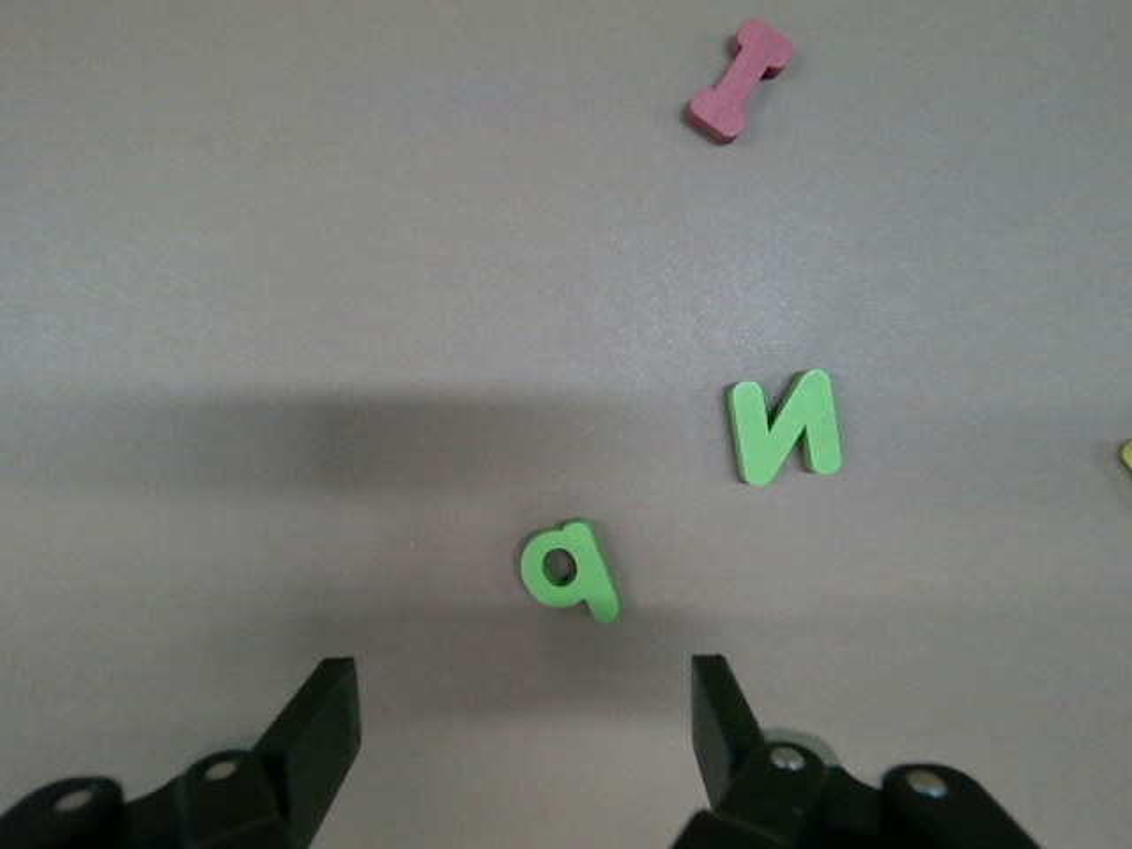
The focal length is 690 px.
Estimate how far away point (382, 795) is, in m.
0.217
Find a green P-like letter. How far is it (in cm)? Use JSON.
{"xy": [588, 584], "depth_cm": 20.6}
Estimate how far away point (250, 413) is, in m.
0.208
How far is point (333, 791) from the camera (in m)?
0.136
